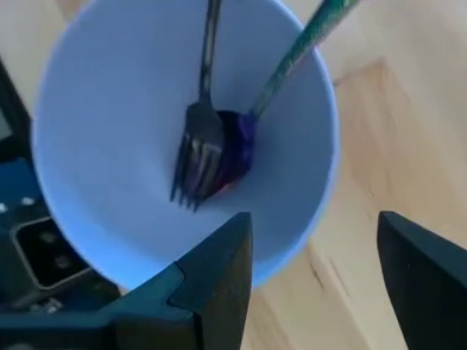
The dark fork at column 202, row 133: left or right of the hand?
In this image, the dark fork at column 202, row 133 sits on the gripper's left.
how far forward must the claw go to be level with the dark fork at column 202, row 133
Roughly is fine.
Only counting the approach direction, the dark fork at column 202, row 133 is forward of the fingertip plane by 112 mm.
